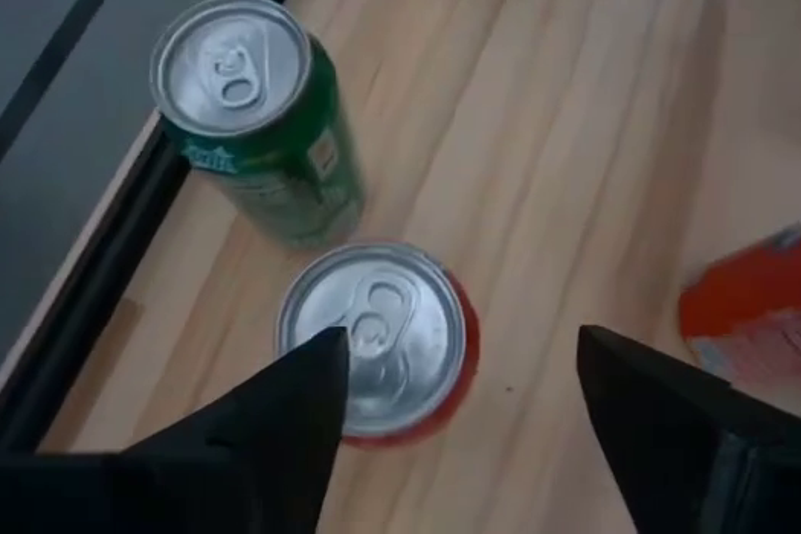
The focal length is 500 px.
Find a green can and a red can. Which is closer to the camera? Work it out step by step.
Green can: pixel (260, 113), depth ≈ 15.8 cm
Red can: pixel (380, 339), depth ≈ 13.7 cm
Compare the depths: 13.7 < 15.8
Answer: red can
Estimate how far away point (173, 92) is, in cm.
15.9
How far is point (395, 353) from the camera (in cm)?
13.6
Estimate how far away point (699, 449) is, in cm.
6.6
